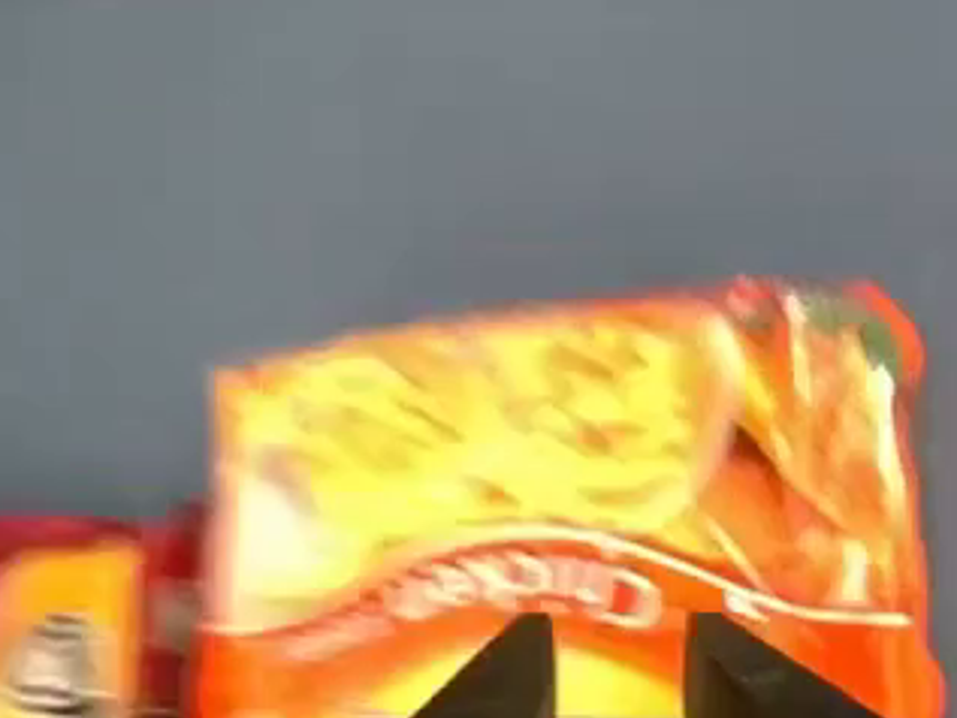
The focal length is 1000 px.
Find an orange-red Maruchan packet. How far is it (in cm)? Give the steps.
Pixel: (617, 463)
Edge pixels: (202, 653), (925, 607)
Apparent size = √((925 - 202)² + (653 - 607)²) = 724 px
Physical size ≈ 12.6 cm
Distance = focal length × physical size / apparent size = 1000 × 12.6 / 724 = 17.4 cm
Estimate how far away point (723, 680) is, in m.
0.09
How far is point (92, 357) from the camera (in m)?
0.24
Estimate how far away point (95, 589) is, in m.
0.20
